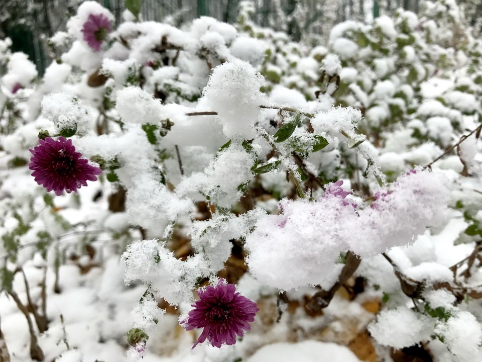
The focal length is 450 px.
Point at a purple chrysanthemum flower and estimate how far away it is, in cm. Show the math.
Position in the image: (220, 314)
Edge pixels: (186, 329), (252, 301)
Apparent size = sqrt((252 - 186)^2 + (329 - 301)^2) = 72 px
True size: about 4.5 cm
Depth = focal length * true size / apparent size = 450 * 4.5 / 72 = 28.1 cm
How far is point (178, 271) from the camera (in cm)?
30.5
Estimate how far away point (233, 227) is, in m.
0.312
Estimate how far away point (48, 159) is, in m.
0.298
